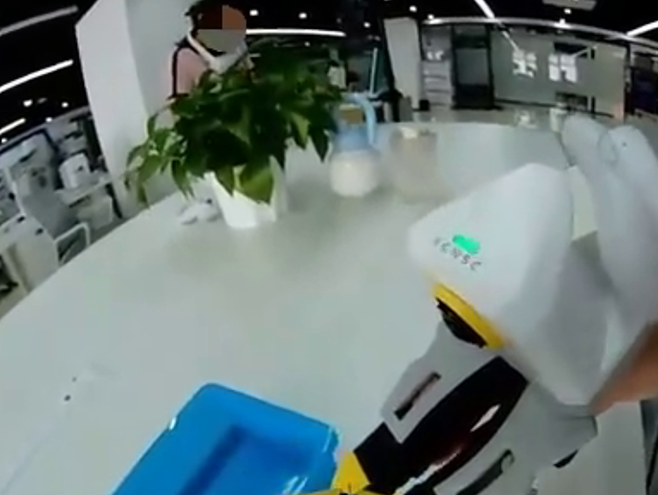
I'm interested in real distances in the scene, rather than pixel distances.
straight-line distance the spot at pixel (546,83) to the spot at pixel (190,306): 593.0 centimetres.
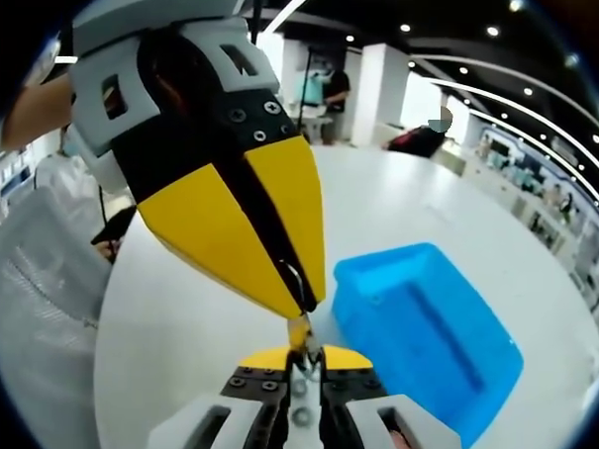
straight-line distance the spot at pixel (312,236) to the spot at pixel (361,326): 11.2 centimetres.
